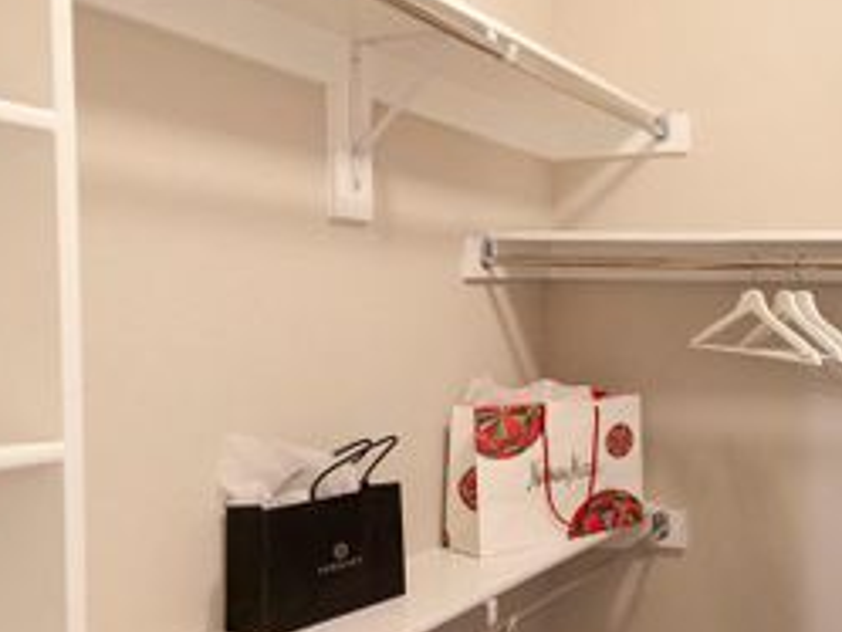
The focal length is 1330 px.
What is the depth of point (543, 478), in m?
2.28
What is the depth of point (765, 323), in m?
2.30
